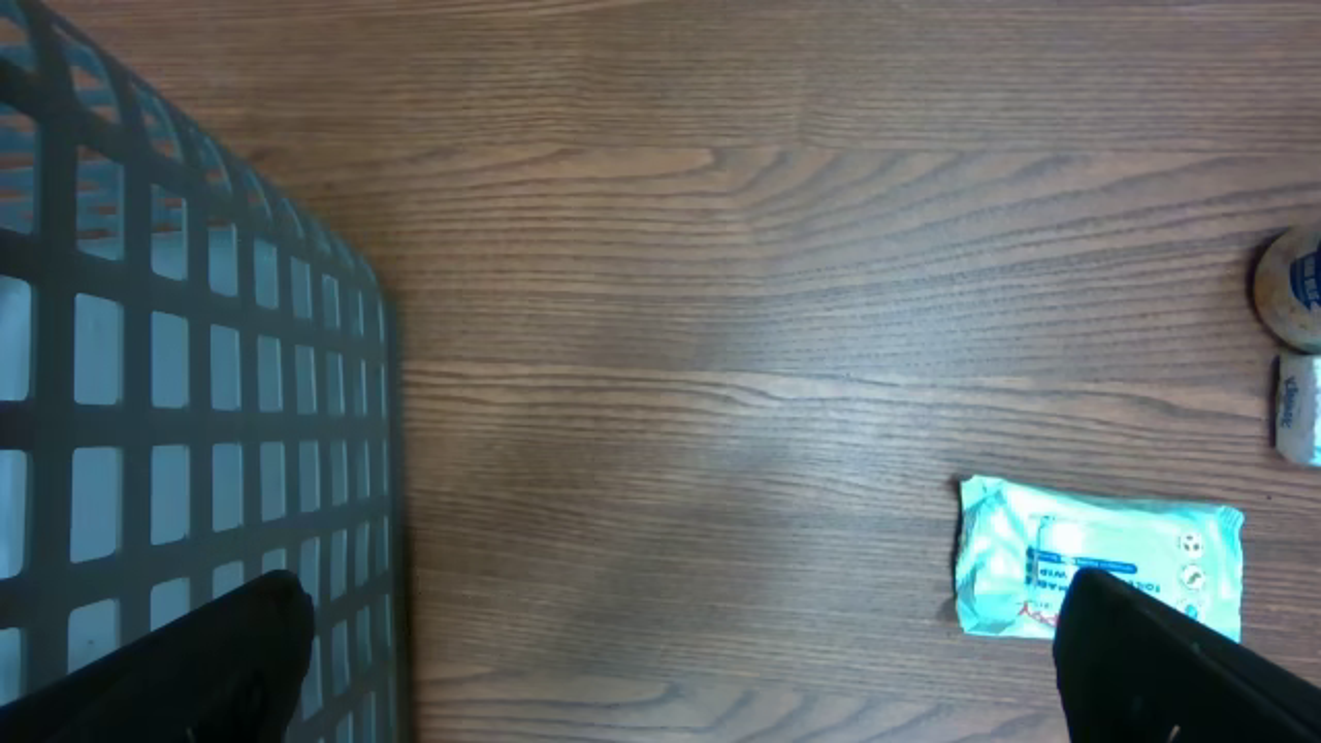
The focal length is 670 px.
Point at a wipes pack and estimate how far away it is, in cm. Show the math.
Location: (1043, 533)
Opposite edges: (959, 554), (1241, 571)
Span in pixels = sqrt((1241 - 959)**2 + (571 - 554)**2) = 283 px
Real span ~ 12.7 cm
Depth = focal length * real span / span in pixels = 670 * 12.7 / 283 = 30.1 cm
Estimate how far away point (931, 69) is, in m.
0.358
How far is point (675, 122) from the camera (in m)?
0.368
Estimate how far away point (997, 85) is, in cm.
35.4
